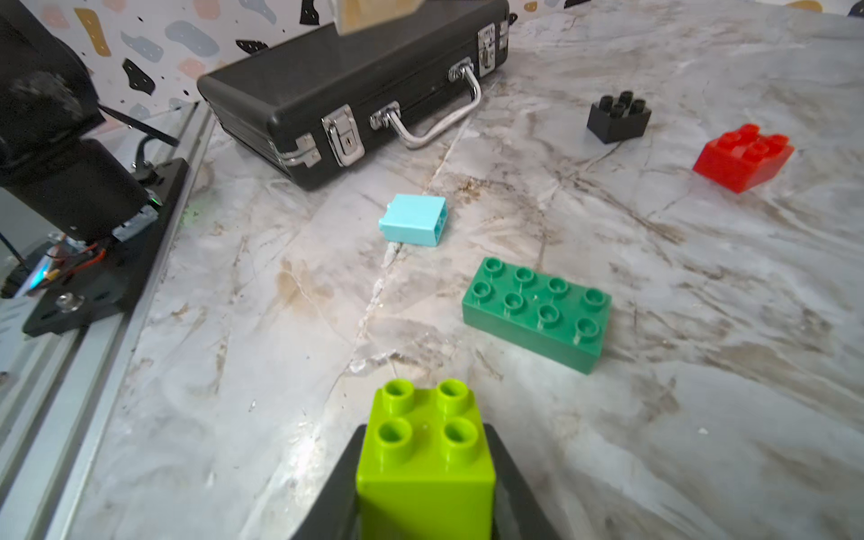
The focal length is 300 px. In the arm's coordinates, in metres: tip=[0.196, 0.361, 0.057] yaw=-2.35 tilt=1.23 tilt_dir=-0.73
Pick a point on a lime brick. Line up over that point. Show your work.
Lime brick: pixel (427, 469)
Going straight down, the gripper lands at: (427, 441)
Offset right in the picture ~ 0.003 m
Offset up in the picture ~ -0.011 m
Picture right, in the arm's axes = (cos(yaw), sin(yaw)) = (cos(-2.35), sin(-2.35)) = (-0.703, -0.711)
Picture up, in the arm's axes = (-sin(yaw), cos(yaw)) = (0.711, -0.703)
Move = offset right * picture right + offset up * picture up = 0.003 * (-0.703, -0.711) + (-0.011) * (0.711, -0.703) = (-0.010, 0.006) m
Target = tip + move = (0.196, 0.361) + (-0.010, 0.006) = (0.186, 0.367) m
Distance to move = sqrt((-0.010)**2 + 0.006**2) = 0.012 m
Lined up already (within 0.02 m)? 0.012 < 0.02, so yes
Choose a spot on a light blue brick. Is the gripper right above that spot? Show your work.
Light blue brick: pixel (412, 222)
Going straight down, the gripper lands at: (427, 441)
Offset right in the picture ~ -0.014 m
Offset up in the picture ~ 0.129 m
Picture right, in the arm's axes = (cos(yaw), sin(yaw)) = (cos(-2.35), sin(-2.35)) = (-0.703, -0.711)
Picture up, in the arm's axes = (-sin(yaw), cos(yaw)) = (0.711, -0.703)
Move = offset right * picture right + offset up * picture up = -0.014 * (-0.703, -0.711) + 0.129 * (0.711, -0.703) = (0.102, -0.081) m
Target = tip + move = (0.196, 0.361) + (0.102, -0.081) = (0.298, 0.280) m
Distance to move = sqrt(0.102**2 + (-0.081)**2) = 0.130 m
Lined up (within 0.02 m)? 0.130 >= 0.02, so no
